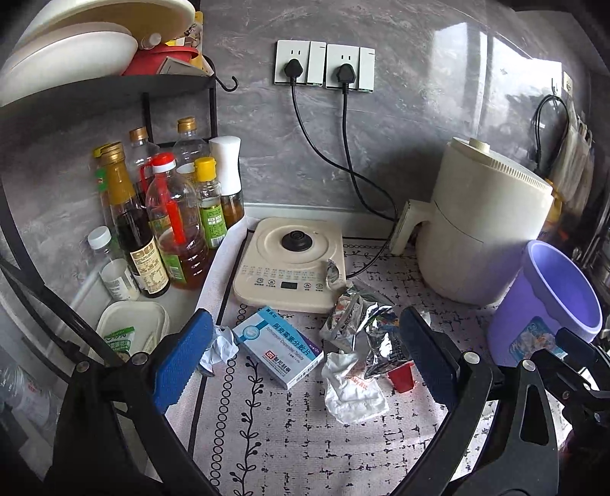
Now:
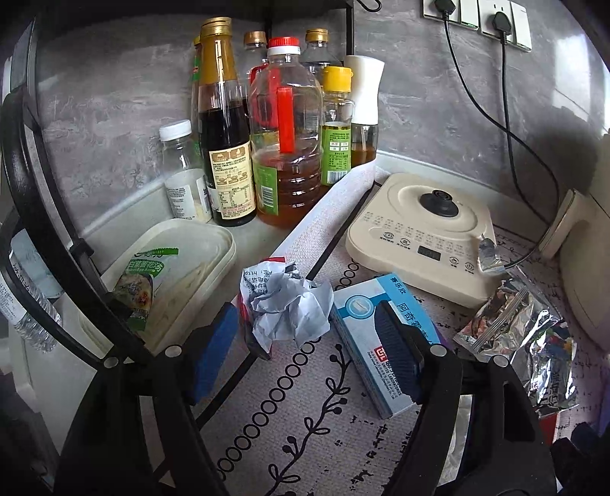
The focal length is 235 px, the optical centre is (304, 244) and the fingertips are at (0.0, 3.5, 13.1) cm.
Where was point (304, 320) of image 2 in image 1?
[223, 349]
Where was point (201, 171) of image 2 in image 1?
[124, 262]
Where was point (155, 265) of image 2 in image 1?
[125, 343]
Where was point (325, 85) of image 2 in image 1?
[196, 178]
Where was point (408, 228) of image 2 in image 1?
[273, 270]
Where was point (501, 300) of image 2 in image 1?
[342, 305]
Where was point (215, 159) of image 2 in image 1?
[135, 257]
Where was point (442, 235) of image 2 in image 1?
[298, 268]
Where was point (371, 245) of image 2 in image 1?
[249, 291]
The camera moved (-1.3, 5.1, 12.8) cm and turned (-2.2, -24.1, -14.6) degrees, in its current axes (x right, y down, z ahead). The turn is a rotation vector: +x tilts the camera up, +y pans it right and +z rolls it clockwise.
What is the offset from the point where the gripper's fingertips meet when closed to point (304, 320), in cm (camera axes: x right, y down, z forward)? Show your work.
Match in image 1: (223, 349)
Lens distortion: too large to triangulate
Depth ~ 12.6 cm
Right of the camera = (x - centre x) * depth / focal length = (304 - 304) * 12.6 / 235 = 0.0 cm
Down from the camera = (y - centre y) * depth / focal length = (320 - 244) * 12.6 / 235 = 4.1 cm
Offset = (right, down, depth) - fingertips = (0.0, 4.1, 12.6) - (0.0, 3.5, 13.1) = (0.0, 0.6, -0.5) cm
If I closed now, would that point be between the fingertips? yes
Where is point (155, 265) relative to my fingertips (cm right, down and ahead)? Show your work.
Match in image 1: (125, 343)
Lens distortion: too large to triangulate
Depth ~ 18.0 cm
Right of the camera ~ -13.4 cm
Down from the camera ~ 1.9 cm
Offset = (right, down, depth) - fingertips = (-13.4, 1.9, 18.0) - (0.0, 3.5, 13.1) = (-13.4, -1.6, 4.9) cm
If I closed now, would that point be between the fingertips? no
